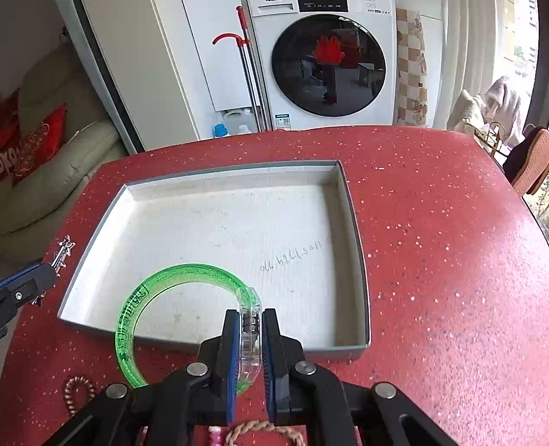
I'm trying to figure out how much farther back the surface at (181, 91) is than the surface at (328, 156). Any idea in centimetres? Leave out the unit.
Answer: 45.8
Range to the surface at (216, 90) in centimetres? Leave out the unit.
Answer: 112.5
Tell me how far into the scene the surface at (191, 166) sits, measured from the camera. In centimetres, please. Leave out the unit.
Answer: 39.8
Guess how far the surface at (343, 327) is from the lens. In centimetres, please. Leave out the unit.
Answer: 19.6
i need the depth for the surface at (248, 319)
In centimetres, please. Leave out the unit.
Answer: 11.1
Find the depth of the surface at (357, 198). In centimetres, please. Leave out the unit.
Answer: 30.1
Based on this photo, what's the distance between the surface at (181, 91) and the surface at (357, 198) in centimetres? Leave out the unit.
Answer: 81.0
